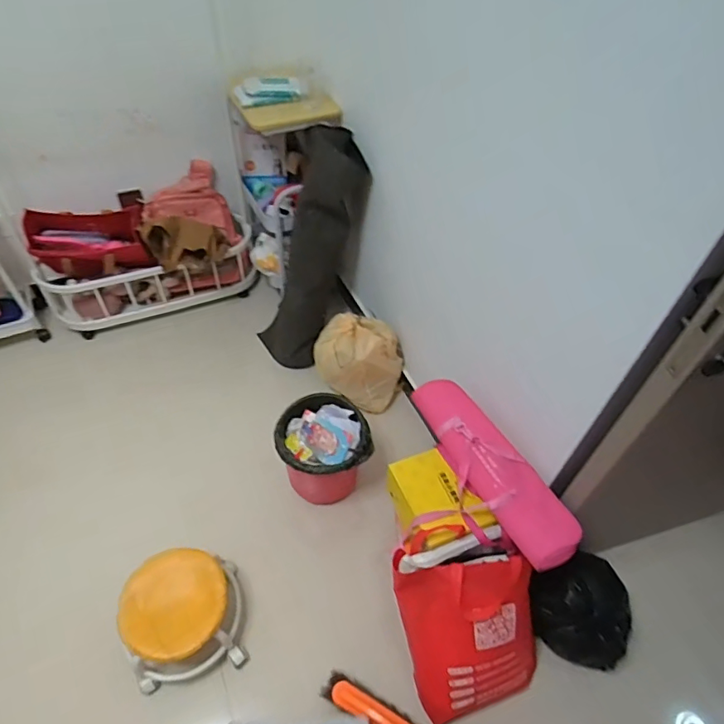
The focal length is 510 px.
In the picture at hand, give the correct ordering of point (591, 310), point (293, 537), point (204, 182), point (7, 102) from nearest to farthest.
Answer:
point (591, 310)
point (293, 537)
point (7, 102)
point (204, 182)

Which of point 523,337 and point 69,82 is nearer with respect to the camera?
point 523,337

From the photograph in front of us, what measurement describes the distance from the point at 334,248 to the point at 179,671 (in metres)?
1.335

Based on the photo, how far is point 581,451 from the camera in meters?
1.114

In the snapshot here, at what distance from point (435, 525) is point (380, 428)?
65.8 cm

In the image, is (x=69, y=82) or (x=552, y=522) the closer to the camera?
(x=552, y=522)

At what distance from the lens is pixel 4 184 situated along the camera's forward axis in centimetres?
187.7

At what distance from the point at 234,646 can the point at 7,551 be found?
69.0cm

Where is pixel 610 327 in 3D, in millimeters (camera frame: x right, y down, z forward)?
(504, -70, 1028)

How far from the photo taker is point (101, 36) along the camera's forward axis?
169.5cm

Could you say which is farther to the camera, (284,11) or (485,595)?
(284,11)

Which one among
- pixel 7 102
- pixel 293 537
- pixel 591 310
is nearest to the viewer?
pixel 591 310

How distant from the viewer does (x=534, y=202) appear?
116.5 centimetres

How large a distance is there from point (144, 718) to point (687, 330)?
154.1cm

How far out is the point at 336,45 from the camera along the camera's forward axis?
5.019 ft

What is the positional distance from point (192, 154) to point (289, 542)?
1.532 m

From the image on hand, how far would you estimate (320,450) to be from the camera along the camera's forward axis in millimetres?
1474

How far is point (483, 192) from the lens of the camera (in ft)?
4.347

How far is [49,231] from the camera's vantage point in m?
1.899

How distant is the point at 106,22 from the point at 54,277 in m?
0.956

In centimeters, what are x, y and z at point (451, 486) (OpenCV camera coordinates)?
(22.5, 31.3, 127.3)

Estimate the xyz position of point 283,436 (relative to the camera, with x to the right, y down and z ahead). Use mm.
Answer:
(-228, 218, 1479)

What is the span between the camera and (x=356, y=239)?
1961 mm
